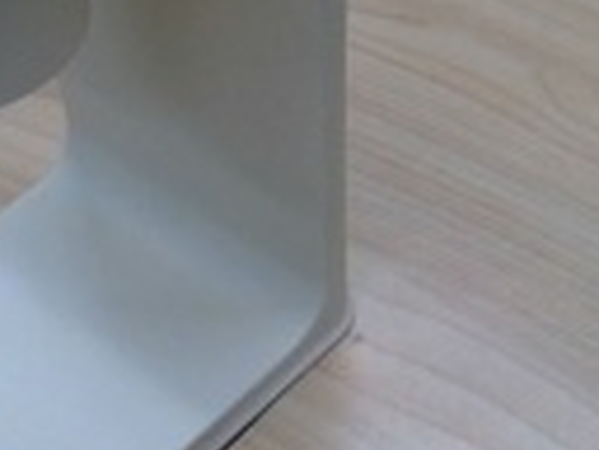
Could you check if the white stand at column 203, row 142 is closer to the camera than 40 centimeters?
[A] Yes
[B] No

A

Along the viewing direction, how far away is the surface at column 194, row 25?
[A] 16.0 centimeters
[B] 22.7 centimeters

B

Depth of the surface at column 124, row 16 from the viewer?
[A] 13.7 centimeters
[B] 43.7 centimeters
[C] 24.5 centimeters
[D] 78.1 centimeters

C

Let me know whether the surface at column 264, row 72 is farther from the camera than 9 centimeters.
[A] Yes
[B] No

A

